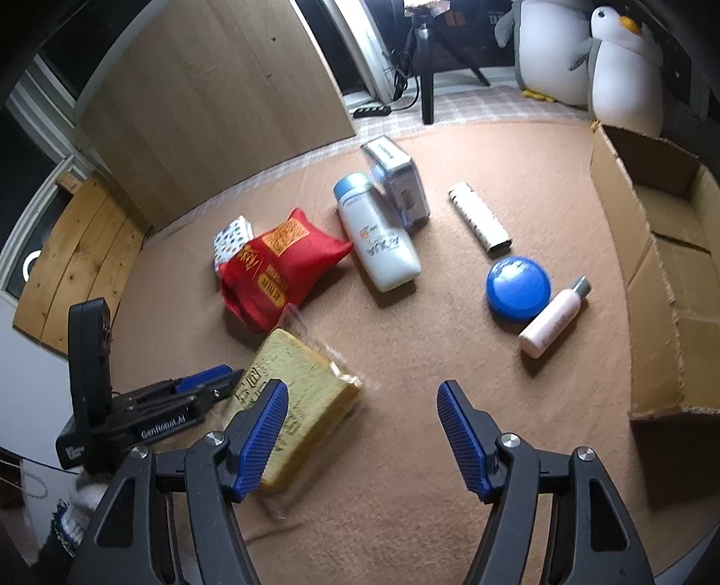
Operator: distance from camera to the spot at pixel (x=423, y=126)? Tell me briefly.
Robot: Roughly 32.5 centimeters.
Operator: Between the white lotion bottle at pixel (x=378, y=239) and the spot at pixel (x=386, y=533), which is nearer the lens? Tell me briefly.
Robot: The spot at pixel (x=386, y=533).
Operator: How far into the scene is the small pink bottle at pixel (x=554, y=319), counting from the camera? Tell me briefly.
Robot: 15.4 centimeters, roughly.
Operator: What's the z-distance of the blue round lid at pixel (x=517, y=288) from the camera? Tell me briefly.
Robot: Depth: 17.6 centimeters.
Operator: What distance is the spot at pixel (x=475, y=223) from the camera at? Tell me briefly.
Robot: 21.8 centimeters.
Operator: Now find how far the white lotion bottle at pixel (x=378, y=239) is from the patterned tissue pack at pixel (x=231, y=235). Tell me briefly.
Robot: roughly 20.1 centimeters
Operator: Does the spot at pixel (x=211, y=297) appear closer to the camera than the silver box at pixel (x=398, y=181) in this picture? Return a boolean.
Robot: false
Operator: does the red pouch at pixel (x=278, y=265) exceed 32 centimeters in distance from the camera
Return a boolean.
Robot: false
